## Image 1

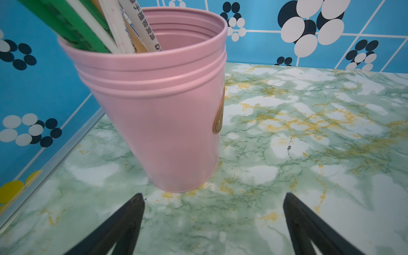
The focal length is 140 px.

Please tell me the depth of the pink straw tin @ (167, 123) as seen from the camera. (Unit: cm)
9.6 cm
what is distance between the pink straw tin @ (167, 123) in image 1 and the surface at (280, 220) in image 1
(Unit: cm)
15.6 cm
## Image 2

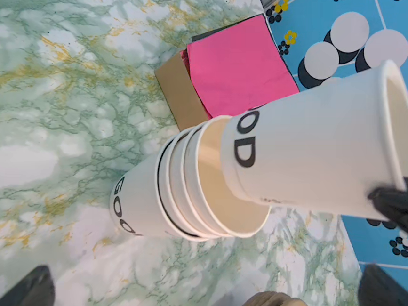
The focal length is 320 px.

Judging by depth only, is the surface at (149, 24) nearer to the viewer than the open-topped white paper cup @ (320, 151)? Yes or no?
no
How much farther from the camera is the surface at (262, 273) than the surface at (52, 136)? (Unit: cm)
15.3 cm
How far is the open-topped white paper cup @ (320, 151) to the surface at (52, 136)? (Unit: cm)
26.3 cm
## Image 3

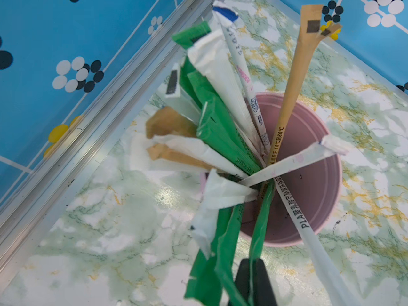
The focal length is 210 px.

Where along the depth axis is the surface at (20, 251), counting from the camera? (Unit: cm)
29.2 cm
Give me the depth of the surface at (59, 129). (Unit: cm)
34.0 cm
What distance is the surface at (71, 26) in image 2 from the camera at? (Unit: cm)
35.8 cm
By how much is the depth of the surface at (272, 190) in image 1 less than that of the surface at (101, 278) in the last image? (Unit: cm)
10.3 cm
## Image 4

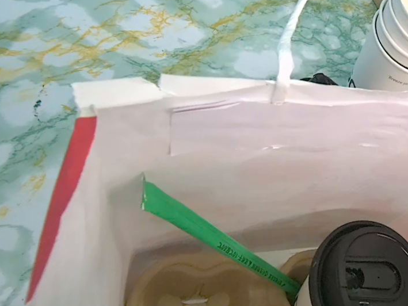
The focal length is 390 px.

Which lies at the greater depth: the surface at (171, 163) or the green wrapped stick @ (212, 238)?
the green wrapped stick @ (212, 238)
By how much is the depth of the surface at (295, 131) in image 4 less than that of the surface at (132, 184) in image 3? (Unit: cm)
12.5 cm
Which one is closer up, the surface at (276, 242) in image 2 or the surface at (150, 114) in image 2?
the surface at (150, 114) in image 2
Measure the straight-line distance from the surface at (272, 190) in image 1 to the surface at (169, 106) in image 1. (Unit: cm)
16.1 cm
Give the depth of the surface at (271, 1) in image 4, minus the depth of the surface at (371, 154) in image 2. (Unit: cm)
36.7 cm
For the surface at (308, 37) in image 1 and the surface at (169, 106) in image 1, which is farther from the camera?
the surface at (308, 37) in image 1
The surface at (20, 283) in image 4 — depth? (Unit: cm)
36.6 cm
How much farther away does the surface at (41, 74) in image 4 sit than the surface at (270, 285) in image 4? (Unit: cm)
11.6 cm
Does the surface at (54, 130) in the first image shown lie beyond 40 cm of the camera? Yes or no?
no
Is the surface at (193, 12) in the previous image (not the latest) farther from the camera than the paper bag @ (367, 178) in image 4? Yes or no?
yes
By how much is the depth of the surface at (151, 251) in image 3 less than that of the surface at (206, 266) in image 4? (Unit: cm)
4.6 cm
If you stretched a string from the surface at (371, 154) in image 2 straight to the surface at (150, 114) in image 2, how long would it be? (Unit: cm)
30.1 cm
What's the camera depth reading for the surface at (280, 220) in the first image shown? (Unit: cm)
15.5 cm
